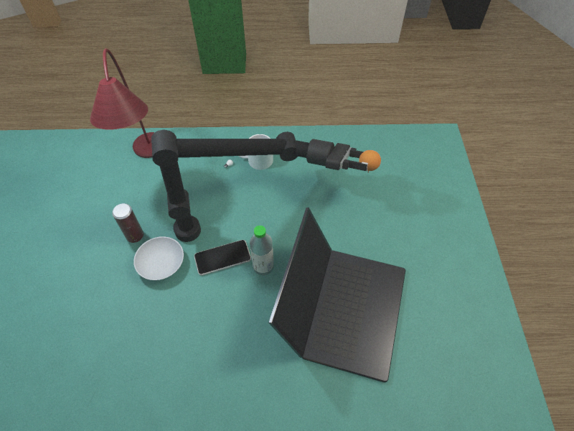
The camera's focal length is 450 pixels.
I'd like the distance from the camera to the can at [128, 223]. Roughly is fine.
125 cm.

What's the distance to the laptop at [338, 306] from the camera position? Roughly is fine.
121 cm.

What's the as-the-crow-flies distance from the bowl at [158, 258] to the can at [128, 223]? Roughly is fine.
13 cm.

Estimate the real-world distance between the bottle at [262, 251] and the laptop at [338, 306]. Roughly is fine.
25 cm.

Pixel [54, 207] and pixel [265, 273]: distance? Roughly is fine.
71 cm.

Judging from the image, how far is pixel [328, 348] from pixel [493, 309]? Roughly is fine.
46 cm.

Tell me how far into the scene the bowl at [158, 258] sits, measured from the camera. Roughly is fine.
130 cm.

